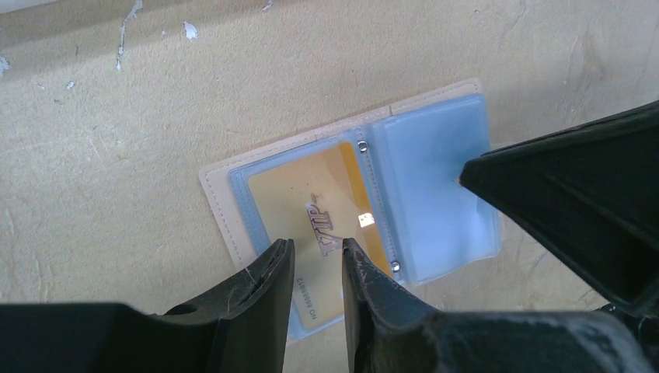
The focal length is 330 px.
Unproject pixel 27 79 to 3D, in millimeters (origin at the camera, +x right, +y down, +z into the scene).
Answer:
(-121, -43, 130)

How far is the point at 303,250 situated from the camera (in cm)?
16.7

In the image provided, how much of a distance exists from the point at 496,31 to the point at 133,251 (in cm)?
22.5

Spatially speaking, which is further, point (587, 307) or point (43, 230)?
point (587, 307)

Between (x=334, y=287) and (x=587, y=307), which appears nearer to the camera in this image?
(x=334, y=287)

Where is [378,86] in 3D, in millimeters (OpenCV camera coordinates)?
(23, -54, 175)

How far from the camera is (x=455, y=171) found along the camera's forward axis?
182 millimetres

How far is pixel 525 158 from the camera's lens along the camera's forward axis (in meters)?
0.13

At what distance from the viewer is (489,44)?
19.2 centimetres

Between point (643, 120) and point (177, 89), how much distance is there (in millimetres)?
171

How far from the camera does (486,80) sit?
0.20 meters

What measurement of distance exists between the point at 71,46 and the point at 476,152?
0.634ft

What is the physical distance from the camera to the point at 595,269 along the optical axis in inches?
4.62

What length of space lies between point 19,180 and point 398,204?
0.17 metres

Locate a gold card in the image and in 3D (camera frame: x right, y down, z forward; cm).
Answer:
[311, 194], at (-1.2, 0.2, 16.5)

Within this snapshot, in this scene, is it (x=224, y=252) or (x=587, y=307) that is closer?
(x=224, y=252)

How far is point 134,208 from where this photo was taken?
0.15 metres

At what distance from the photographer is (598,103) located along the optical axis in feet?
0.74
